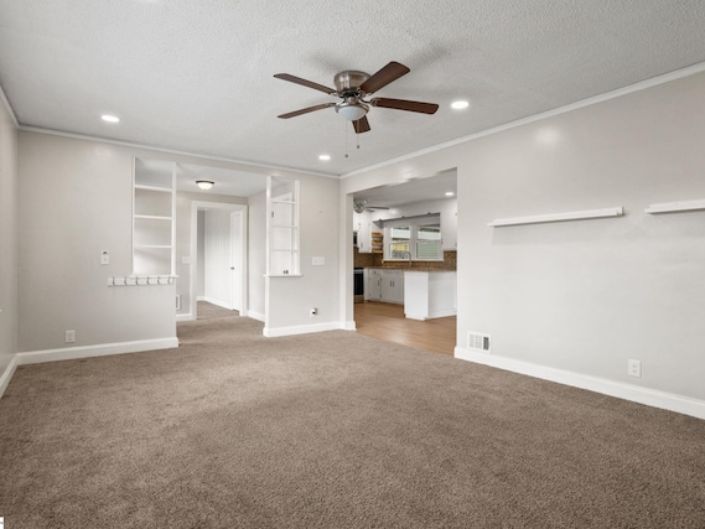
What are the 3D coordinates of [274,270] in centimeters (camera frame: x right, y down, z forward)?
(-129, 10, 648)

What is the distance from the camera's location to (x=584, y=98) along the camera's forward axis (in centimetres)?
327

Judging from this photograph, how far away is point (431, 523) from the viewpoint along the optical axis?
5.25 feet

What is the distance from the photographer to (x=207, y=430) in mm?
2535

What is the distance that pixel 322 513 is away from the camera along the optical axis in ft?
5.52

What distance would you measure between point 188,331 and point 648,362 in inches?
230

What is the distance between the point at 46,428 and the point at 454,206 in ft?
25.3

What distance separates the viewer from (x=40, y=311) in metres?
4.29

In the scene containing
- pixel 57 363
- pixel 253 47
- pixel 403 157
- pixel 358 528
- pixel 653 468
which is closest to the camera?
pixel 358 528

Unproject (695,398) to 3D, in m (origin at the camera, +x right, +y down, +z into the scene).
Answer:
(2.46, 0.96, 2.70)

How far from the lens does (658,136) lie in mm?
2874

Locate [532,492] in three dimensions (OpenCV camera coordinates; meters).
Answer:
(0.85, 1.08, 1.81)

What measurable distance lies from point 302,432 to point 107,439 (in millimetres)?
1193

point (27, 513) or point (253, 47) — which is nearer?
point (27, 513)

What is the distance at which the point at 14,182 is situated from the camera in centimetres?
401

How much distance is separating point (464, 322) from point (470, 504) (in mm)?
2783

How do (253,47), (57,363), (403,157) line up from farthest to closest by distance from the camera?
(403,157) > (57,363) > (253,47)

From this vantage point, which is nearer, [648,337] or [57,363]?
[648,337]

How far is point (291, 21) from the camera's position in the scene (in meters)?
2.29

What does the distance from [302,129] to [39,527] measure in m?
3.65

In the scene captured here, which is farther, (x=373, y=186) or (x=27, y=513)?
(x=373, y=186)

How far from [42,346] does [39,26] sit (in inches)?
131

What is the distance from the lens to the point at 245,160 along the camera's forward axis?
5.56m
